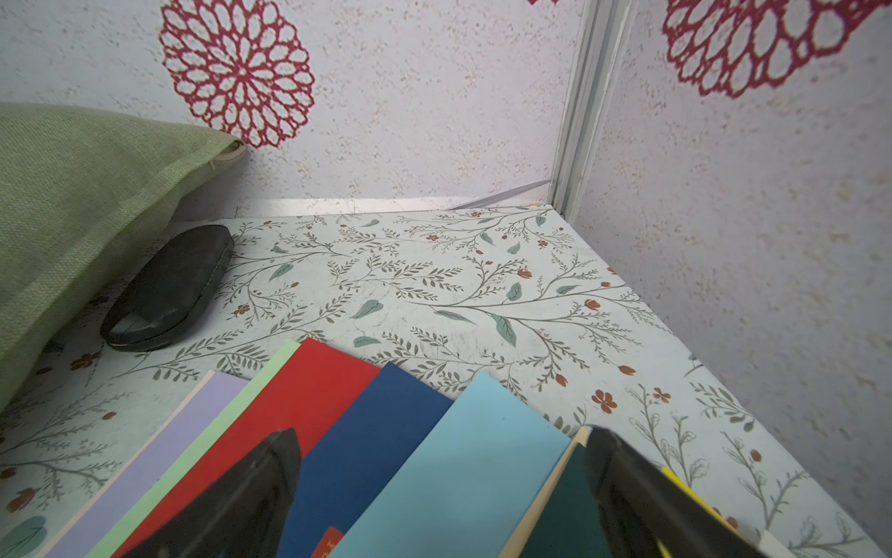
[request] Check the length of the black case.
A) 5.9 inches
B) 1.2 inches
C) 12.8 inches
D) 2.7 inches
[reply] A
[request] Does the width of the black case exceed 1.2 inches?
A) No
B) Yes
[reply] B
